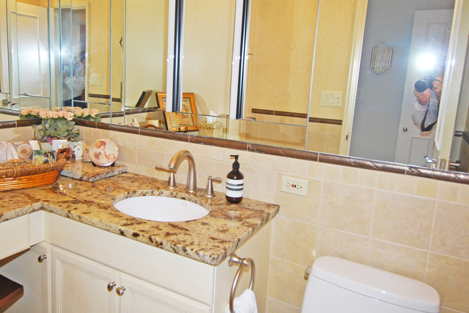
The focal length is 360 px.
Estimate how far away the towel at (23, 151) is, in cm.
181.0
